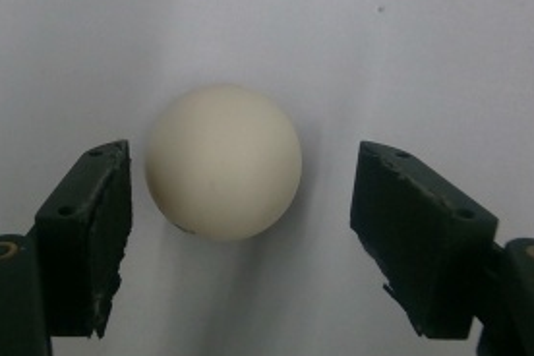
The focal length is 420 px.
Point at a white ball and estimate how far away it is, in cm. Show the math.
Position in the image: (223, 163)
Opposite edges: (223, 86), (223, 238)
Size in pixels = 238 - 86 = 152 px
Actual size ≈ 3.8 cm
Depth = focal length * actual size / size in pixels = 420 * 3.8 / 152 = 10.5 cm
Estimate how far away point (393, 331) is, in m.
0.134
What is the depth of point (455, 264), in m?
0.068
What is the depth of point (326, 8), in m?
0.128
